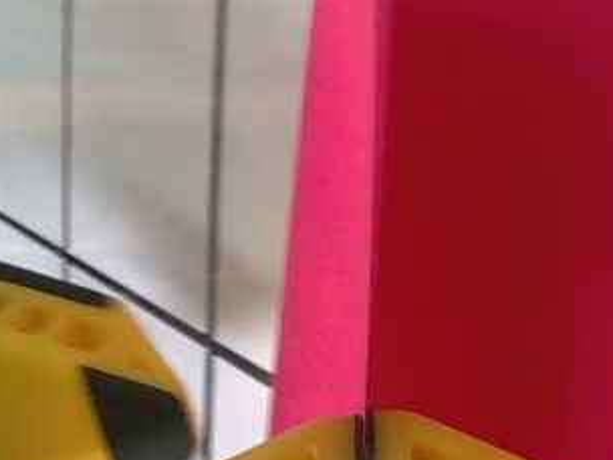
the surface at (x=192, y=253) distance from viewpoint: 22.2 cm
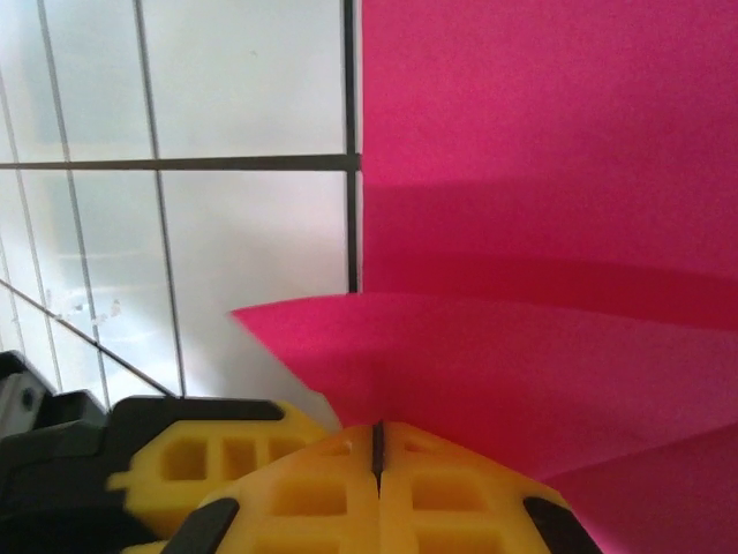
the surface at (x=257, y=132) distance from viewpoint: 12.7 cm
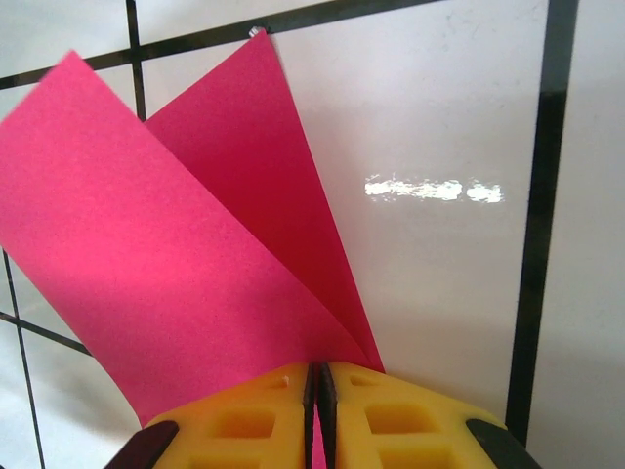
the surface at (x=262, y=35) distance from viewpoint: 8.4 cm
